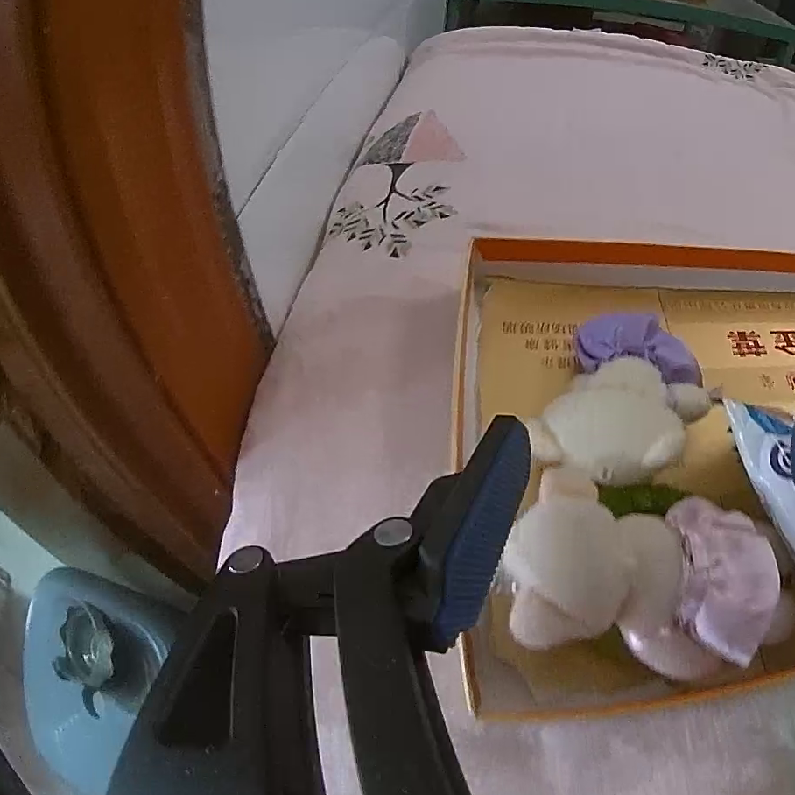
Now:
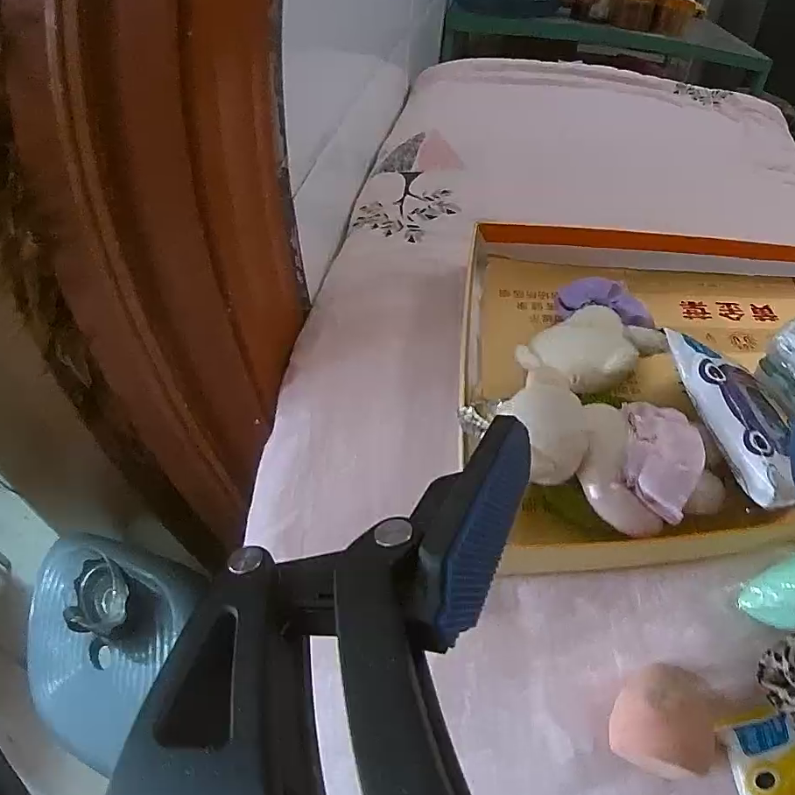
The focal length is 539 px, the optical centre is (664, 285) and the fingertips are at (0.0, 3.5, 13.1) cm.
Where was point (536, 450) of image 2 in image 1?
[558, 604]
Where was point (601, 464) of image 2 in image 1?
[646, 609]
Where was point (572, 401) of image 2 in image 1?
[603, 518]
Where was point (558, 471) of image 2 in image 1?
[589, 628]
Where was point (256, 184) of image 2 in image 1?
[176, 203]
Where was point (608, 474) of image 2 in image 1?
[656, 619]
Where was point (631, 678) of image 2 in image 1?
out of view
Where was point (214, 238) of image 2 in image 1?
[110, 278]
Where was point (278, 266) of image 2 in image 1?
[220, 301]
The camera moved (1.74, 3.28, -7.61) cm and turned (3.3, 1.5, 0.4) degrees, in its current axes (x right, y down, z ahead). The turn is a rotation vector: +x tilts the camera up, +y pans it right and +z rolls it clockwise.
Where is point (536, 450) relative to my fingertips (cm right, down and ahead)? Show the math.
Match in image 1: (558, 604)
Lens distortion: too large to triangulate
Depth ≈ 19.9 cm
Right of the camera ≈ -5.0 cm
Down from the camera ≈ 6.4 cm
Offset = (right, down, depth) − fingertips = (-5.0, 6.4, 19.9) − (0.0, 3.5, 13.1) = (-5.0, 2.9, 6.8) cm
Would the fingertips close on that exact spot? no
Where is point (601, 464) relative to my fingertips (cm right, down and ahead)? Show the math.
Match in image 1: (646, 609)
Lens distortion: too large to triangulate
Depth ≈ 21.3 cm
Right of the camera ≈ -2.6 cm
Down from the camera ≈ 7.4 cm
Offset = (right, down, depth) − fingertips = (-2.6, 7.4, 21.3) − (0.0, 3.5, 13.1) = (-2.6, 3.9, 8.2) cm
Would the fingertips close on that exact spot? no
